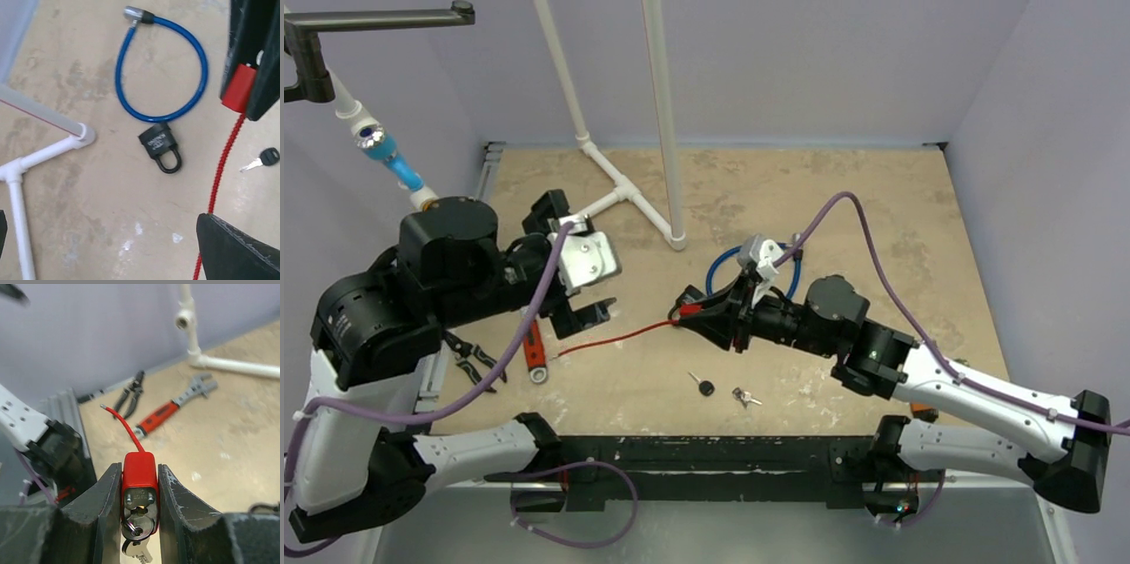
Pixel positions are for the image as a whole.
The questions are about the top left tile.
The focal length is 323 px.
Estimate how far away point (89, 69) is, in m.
0.68
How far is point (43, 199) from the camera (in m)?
0.67
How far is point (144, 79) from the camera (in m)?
0.62
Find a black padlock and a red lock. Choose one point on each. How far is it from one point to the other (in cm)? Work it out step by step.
Black padlock: at (162, 146), depth ≈ 55.1 cm
Red lock: at (238, 87), depth ≈ 22.2 cm
Offset in the image plane ≈ 2.5 cm
Depth offset = 55.1 - 22.2 = 32.9 cm
Straight-line distance = √(offset in the image plane² + depth offset²) = √(2.5² + 32.9²) = 33.0 cm
